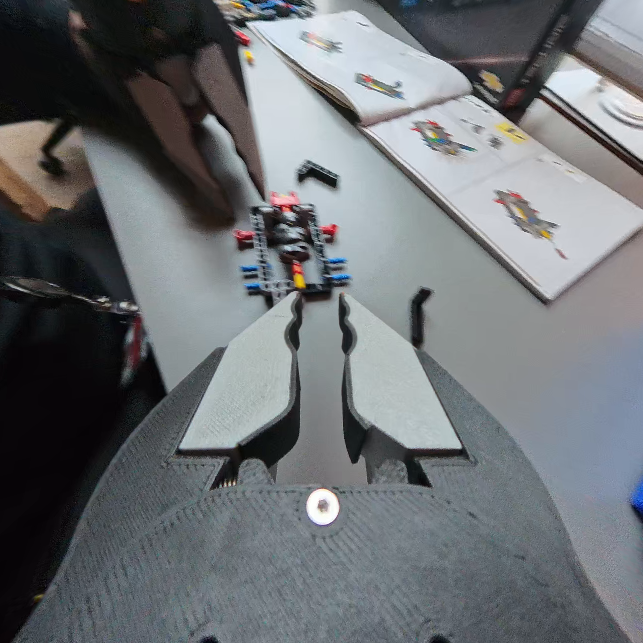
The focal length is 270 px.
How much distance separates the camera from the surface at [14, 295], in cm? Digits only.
17.7
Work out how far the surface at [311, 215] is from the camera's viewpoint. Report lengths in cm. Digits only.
23.0
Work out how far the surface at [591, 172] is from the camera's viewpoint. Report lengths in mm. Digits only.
330
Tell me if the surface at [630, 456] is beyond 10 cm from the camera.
yes
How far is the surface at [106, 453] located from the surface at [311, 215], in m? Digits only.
0.278
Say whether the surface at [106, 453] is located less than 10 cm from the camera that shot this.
no
